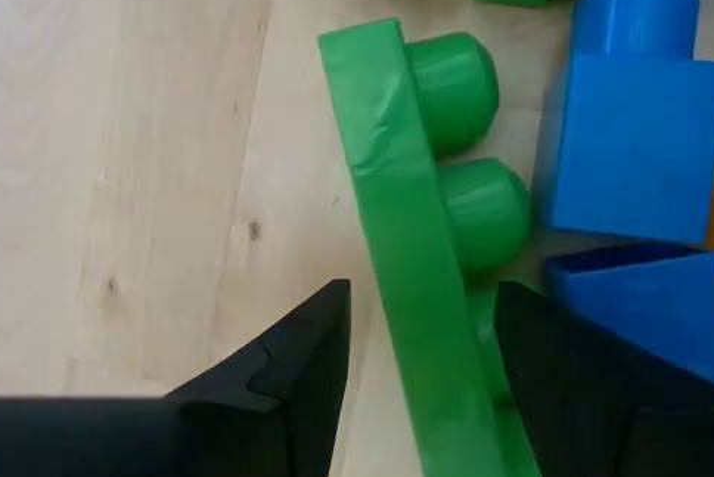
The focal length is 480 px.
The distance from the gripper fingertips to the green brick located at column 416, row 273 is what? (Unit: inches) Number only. 0.7
